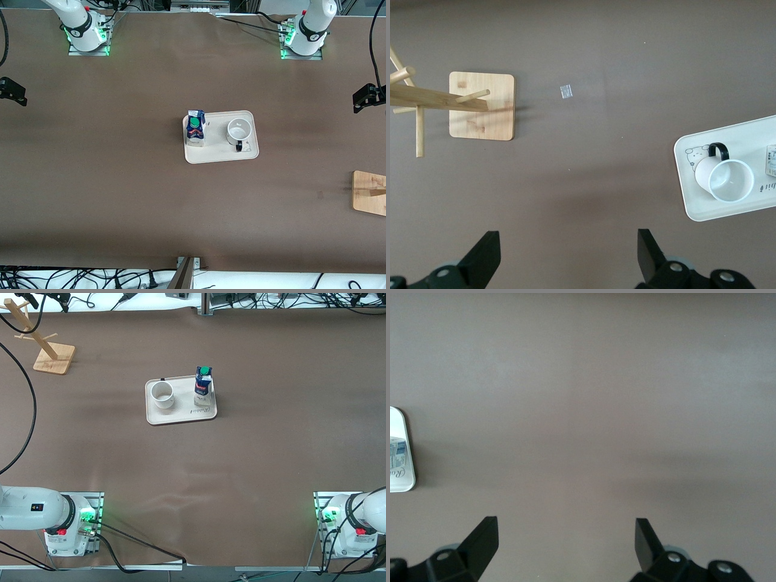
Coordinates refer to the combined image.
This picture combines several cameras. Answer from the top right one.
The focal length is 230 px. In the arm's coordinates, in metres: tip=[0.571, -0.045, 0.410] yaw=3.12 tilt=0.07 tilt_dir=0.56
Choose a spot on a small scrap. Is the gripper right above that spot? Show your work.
Small scrap: at (566, 91)
Spot straight below the gripper: (590, 151)
Error right in the image: about -0.056 m
Error up in the image: about 0.146 m
Image right, in the arm's axes = (cos(yaw), sin(yaw)) = (cos(3.12), sin(3.12)) = (-1.000, 0.022)
Image up, in the arm's axes = (-sin(yaw), cos(yaw)) = (-0.022, -1.000)
Move = error right * image right + error up * image up = -0.056 * (-1.000, 0.022) + 0.146 * (-0.022, -1.000) = (0.053, -0.147) m
Target = tip + move = (0.571, -0.045) + (0.053, -0.147) = (0.624, -0.192) m
Distance to move = sqrt(0.053^2 + (-0.147)^2) = 0.156 m
Lined up (within 0.02 m)? 0.156 >= 0.02, so no
